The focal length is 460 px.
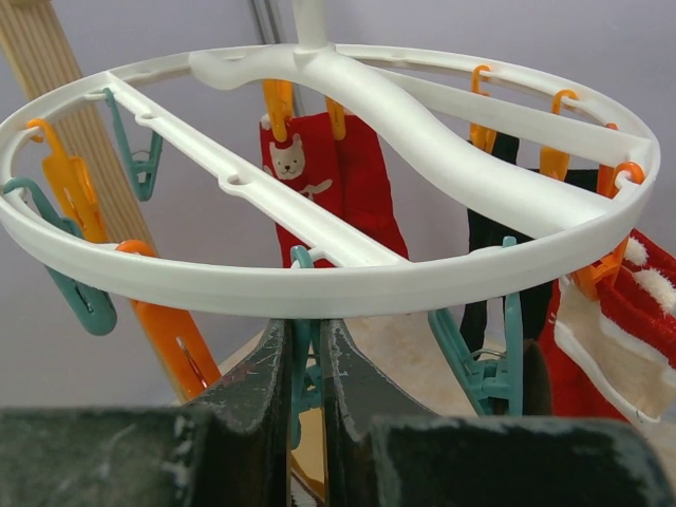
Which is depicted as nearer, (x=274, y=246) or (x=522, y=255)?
(x=522, y=255)

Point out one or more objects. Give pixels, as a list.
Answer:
- teal clip (303, 372)

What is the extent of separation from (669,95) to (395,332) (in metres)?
0.464

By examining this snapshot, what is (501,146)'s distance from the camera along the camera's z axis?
0.835 ft

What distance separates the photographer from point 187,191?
67.9 cm

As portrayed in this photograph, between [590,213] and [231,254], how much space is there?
2.221ft

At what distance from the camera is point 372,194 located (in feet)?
1.487

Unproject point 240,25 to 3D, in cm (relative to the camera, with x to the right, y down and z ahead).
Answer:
(-14.4, -33.5, 66.5)

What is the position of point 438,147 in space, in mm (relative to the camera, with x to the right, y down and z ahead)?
(40, -43, 186)

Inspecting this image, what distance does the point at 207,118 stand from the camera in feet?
2.244

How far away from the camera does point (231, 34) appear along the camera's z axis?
2.160 ft

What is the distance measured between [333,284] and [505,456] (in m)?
0.092

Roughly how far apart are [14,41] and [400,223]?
21.69 inches

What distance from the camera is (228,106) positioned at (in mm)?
704

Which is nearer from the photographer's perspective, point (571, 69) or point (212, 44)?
point (571, 69)

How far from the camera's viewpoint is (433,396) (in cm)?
62.4

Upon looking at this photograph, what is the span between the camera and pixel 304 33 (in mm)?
229

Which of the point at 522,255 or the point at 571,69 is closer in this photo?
the point at 522,255
